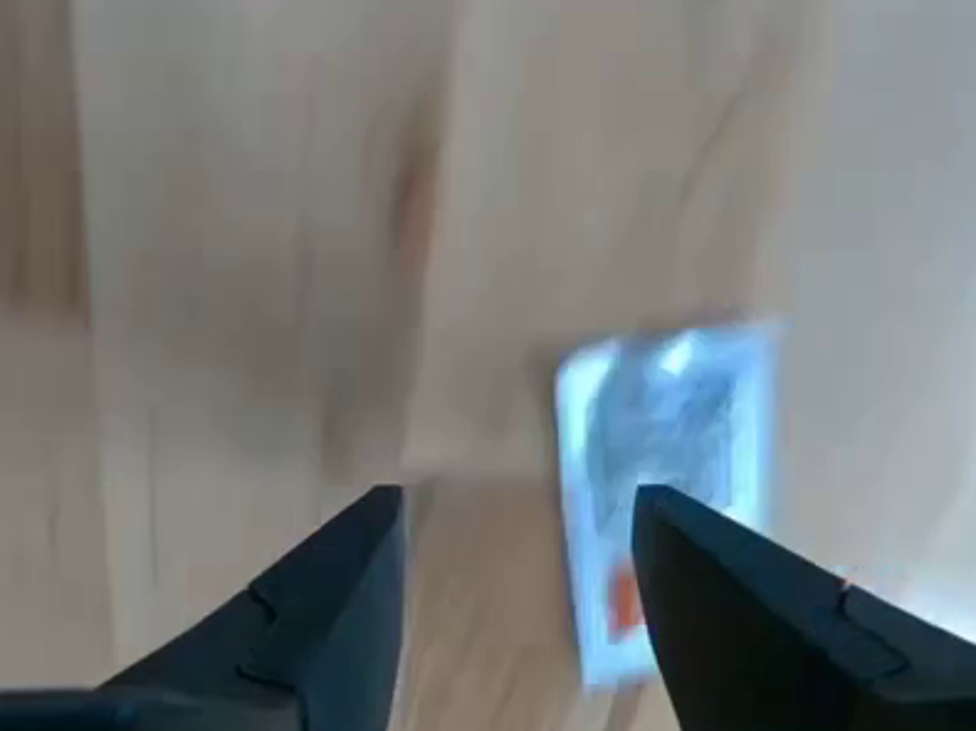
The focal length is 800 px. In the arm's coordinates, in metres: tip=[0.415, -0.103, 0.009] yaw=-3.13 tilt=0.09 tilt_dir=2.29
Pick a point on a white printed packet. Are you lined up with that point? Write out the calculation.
White printed packet: pixel (663, 393)
Where the gripper would land: (518, 447)
Offset right in the picture ≈ 0.022 m
Offset up in the picture ≈ 0.009 m
Picture right, in the arm's axes = (cos(yaw), sin(yaw)) = (cos(-3.13), sin(-3.13)) = (-1.000, -0.012)
Picture up, in the arm's axes = (-sin(yaw), cos(yaw)) = (0.012, -1.000)
Move = offset right * picture right + offset up * picture up = 0.022 * (-1.000, -0.012) + 0.009 * (0.012, -1.000) = (-0.022, -0.009) m
Target = tip + move = (0.415, -0.103) + (-0.022, -0.009) = (0.393, -0.112) m
Distance to move = sqrt((-0.022)^2 + (-0.009)^2) = 0.024 m
Lined up (within 0.02 m)? 0.024 >= 0.02, so no
